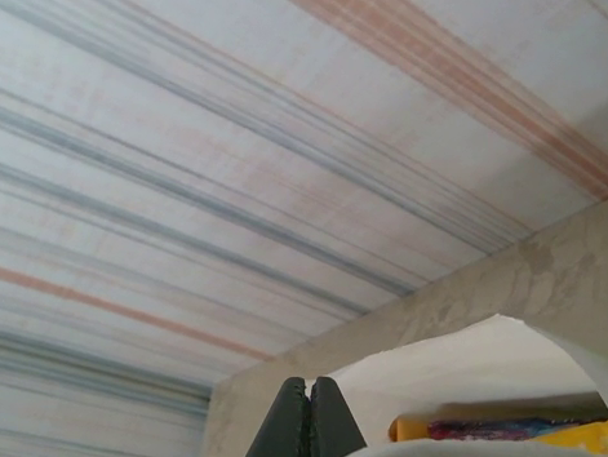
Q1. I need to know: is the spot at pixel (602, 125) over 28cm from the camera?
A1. Yes

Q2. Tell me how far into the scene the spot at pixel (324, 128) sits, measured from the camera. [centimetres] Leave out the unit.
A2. 41.2

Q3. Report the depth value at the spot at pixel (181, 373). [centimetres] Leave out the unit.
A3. 101.8

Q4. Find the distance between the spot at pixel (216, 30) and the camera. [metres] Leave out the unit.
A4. 0.343

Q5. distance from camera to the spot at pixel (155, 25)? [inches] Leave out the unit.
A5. 13.6

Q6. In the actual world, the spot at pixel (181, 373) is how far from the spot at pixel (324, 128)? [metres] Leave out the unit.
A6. 0.758

